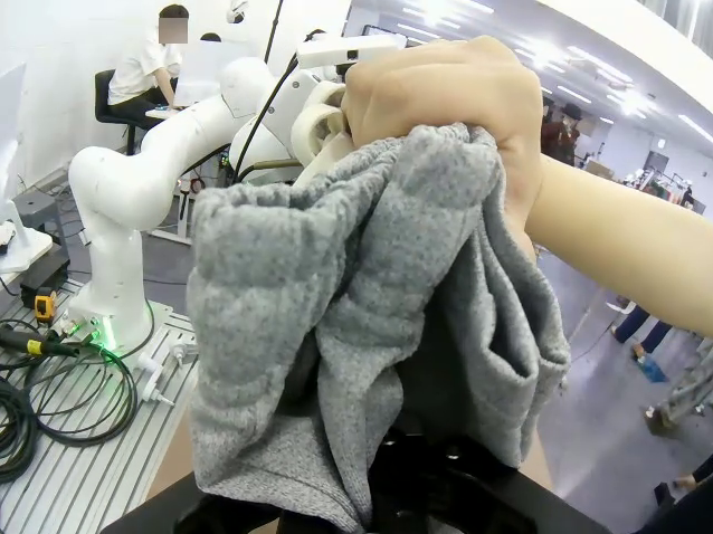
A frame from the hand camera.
front-most of the point at (609, 150), the point at (106, 314):
The point at (106, 314).
the point at (655, 478) distance from viewpoint:
1.64 m.
camera-to-point at (126, 160) distance:
0.60 m.
farther item, the point at (557, 430) vs the point at (444, 32):
The point at (444, 32).
